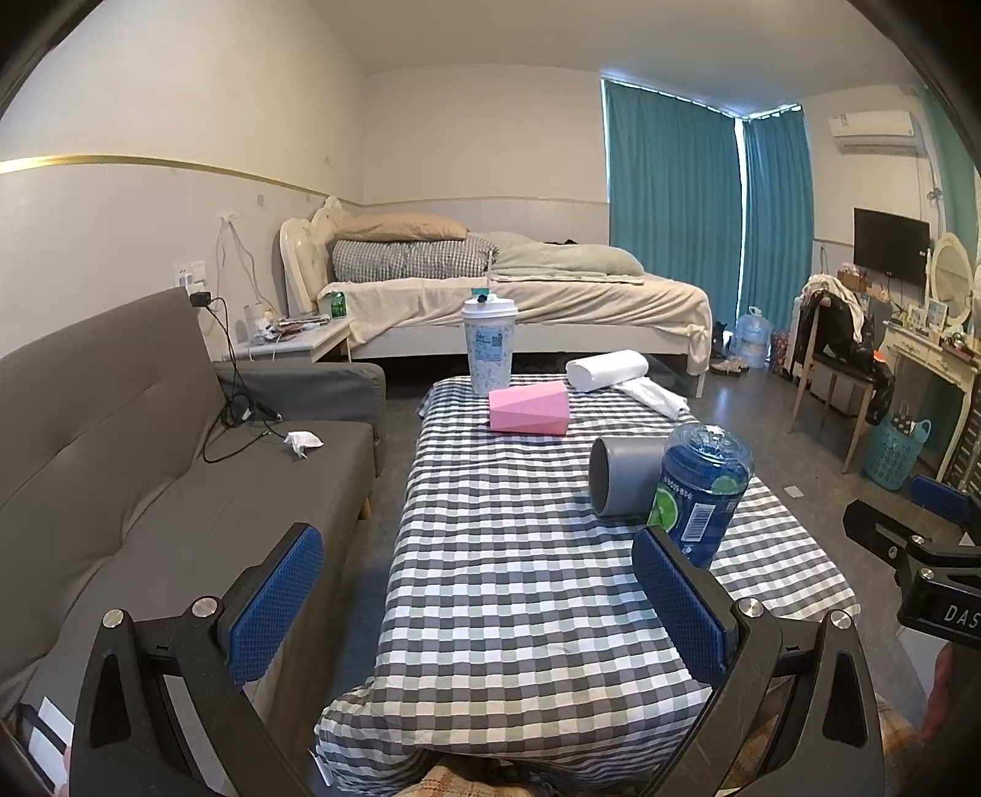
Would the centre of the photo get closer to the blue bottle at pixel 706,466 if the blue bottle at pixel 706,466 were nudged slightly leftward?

Yes

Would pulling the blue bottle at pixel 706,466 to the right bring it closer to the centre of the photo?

No

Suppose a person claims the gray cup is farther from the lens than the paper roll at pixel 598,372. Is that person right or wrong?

Wrong

